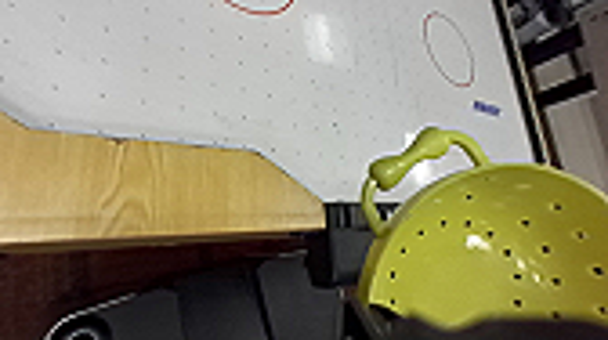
(1) distance camera point column 9, row 52
Solution: Relative to the camera, point column 9, row 52 sits at a depth of 189 mm.
(2) 400 mm — is the yellow-edged gaming table located at column 226, row 81 closer than that to the camera?
Solution: yes
(3) Please determine how far apart the yellow-edged gaming table located at column 226, row 81 and point column 9, row 52 are.
Solution: The distance separating the yellow-edged gaming table located at column 226, row 81 and point column 9, row 52 is roughly 130 mm.
(4) If you measured from the camera, would point column 515, row 74 or point column 454, row 74 be closer?
Solution: The nearer to the camera, of point column 515, row 74 and point column 454, row 74, is point column 454, row 74.
